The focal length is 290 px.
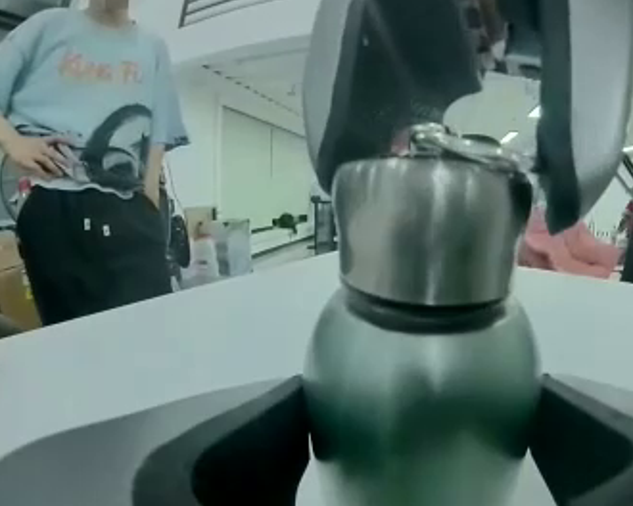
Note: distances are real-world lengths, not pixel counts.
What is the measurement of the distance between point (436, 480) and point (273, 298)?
304 mm

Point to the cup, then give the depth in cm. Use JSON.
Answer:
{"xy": [421, 349], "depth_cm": 6.7}

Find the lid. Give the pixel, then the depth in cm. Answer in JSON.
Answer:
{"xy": [428, 234], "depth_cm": 6.3}

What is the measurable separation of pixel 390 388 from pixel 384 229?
0.040m

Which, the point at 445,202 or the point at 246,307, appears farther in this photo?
the point at 246,307

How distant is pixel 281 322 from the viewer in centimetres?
28.9

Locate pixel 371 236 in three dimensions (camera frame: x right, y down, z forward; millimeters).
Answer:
(13, -4, 72)

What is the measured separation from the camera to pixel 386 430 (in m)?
0.070

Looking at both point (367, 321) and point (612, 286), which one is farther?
point (612, 286)

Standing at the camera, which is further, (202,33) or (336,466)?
(202,33)

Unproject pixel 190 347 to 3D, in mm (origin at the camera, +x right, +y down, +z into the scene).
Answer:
(-107, 77, 245)

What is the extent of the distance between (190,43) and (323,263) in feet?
11.823

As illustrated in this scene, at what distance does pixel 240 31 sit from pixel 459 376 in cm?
350.7

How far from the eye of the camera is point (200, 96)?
11.841ft

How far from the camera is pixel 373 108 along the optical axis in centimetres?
8.9

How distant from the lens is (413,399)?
6.6 cm

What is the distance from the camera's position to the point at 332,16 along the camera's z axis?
8.1 cm

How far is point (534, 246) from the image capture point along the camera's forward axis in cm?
145.5

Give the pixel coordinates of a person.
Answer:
(85, 119)

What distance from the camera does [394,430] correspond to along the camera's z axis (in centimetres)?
6.8
